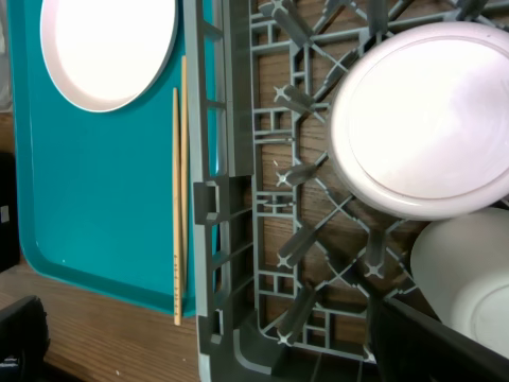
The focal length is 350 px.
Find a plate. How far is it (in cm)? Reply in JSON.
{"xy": [441, 121], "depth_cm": 17.0}
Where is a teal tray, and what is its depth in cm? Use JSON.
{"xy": [92, 157], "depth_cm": 40.9}
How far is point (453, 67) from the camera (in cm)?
16.5
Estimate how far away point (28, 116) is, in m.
0.453
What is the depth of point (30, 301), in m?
0.088
